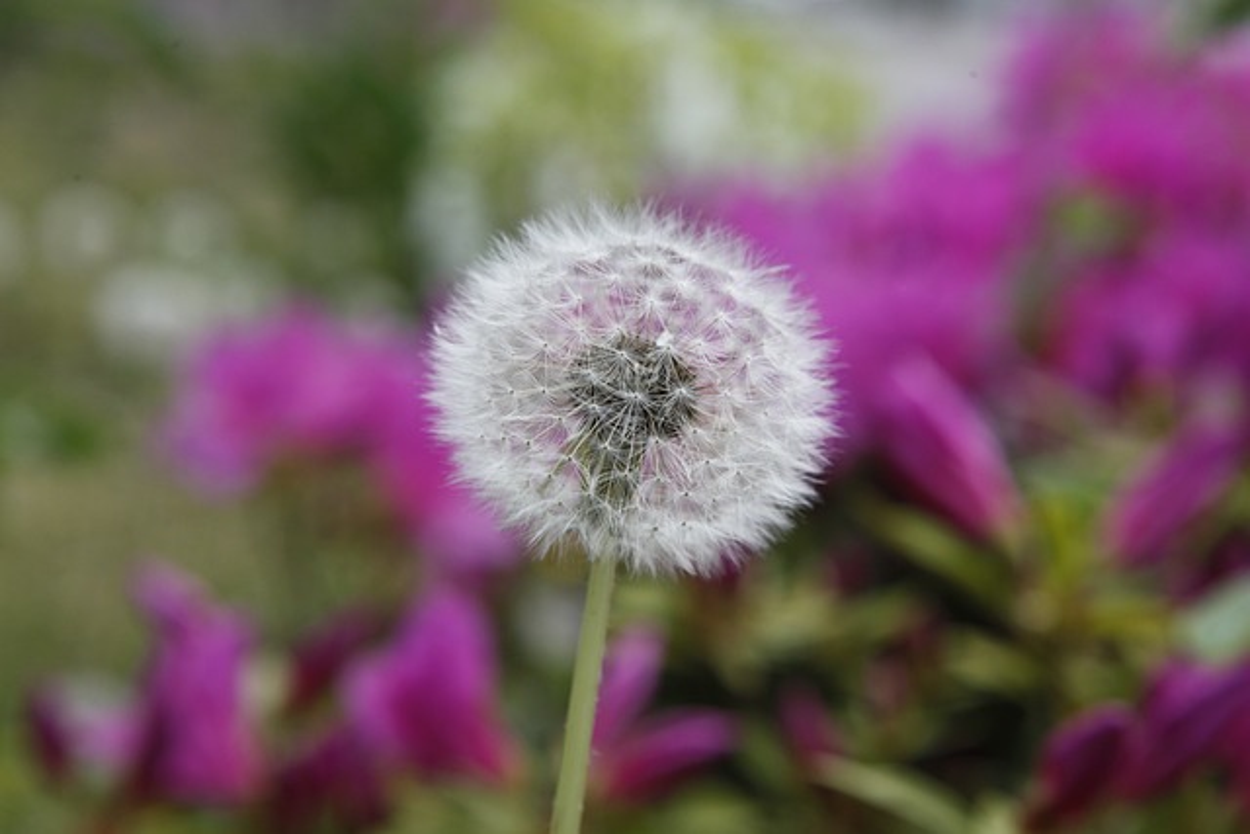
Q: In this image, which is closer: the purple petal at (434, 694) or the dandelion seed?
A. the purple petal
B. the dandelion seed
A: B
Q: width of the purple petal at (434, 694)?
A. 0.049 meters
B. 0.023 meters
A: B
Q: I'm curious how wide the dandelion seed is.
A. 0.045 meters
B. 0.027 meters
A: A
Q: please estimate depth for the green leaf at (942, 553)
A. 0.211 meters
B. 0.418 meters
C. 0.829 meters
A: B
